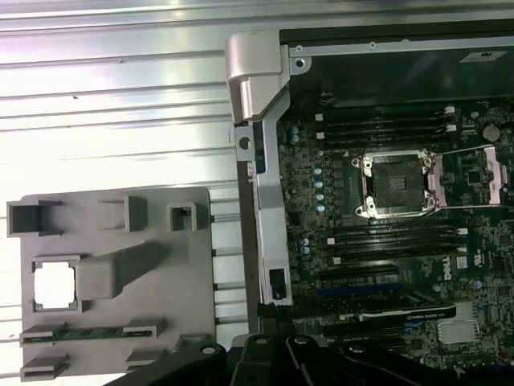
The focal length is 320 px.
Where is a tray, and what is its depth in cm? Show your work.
Location: (161, 233)
Edges: (20, 289), (213, 275)
Size in the image = √((213 - 20)² + (289 - 275)²) = 194 px
True size ≈ 22.0 cm
Distance from the camera = focal length × true size / size in the image = 320 × 22.0 / 194 = 36.3 cm
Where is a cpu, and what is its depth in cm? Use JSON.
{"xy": [55, 285], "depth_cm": 34.6}
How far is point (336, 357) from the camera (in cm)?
11.0
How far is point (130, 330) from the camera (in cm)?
33.9
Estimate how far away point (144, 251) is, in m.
0.326
